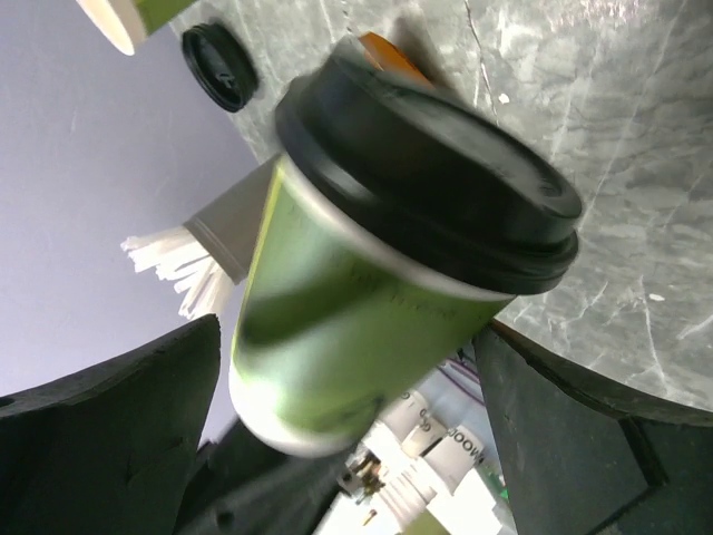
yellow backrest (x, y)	Not in view.
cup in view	True.
